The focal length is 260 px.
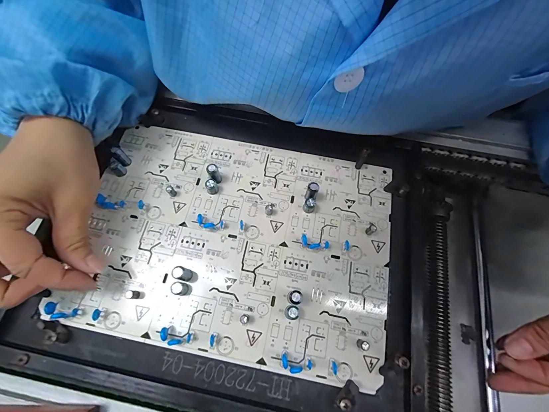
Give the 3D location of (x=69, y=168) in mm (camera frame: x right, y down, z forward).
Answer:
(-142, -26, 183)

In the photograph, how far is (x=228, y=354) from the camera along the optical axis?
0.200 m

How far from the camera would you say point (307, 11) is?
151 millimetres

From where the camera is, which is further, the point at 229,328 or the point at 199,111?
the point at 199,111

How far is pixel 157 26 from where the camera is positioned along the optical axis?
0.619 feet

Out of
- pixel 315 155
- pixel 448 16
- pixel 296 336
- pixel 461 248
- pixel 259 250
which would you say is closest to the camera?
pixel 448 16

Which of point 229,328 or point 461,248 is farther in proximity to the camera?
point 461,248

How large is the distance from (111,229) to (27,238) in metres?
0.069

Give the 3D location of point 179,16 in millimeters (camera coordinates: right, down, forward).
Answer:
(-68, -134, 188)

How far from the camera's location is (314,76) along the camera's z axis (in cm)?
17.5

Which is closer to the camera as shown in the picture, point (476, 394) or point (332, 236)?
point (332, 236)

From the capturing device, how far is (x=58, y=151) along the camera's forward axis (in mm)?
180

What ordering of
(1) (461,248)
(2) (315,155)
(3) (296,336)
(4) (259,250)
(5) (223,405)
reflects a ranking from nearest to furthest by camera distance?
(5) (223,405) < (3) (296,336) < (4) (259,250) < (2) (315,155) < (1) (461,248)

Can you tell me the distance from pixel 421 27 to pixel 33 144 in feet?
0.807

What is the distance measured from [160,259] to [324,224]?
145 millimetres

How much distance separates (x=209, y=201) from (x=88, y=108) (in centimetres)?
11.4

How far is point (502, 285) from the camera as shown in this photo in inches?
13.10

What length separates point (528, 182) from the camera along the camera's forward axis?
0.936 feet

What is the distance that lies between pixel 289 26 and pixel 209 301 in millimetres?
202

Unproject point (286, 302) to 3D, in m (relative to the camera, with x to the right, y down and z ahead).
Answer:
(0.009, 0.078, 0.213)

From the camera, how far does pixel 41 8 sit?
18.8cm

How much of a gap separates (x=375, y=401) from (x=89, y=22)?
0.352 metres

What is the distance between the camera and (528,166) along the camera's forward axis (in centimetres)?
26.4
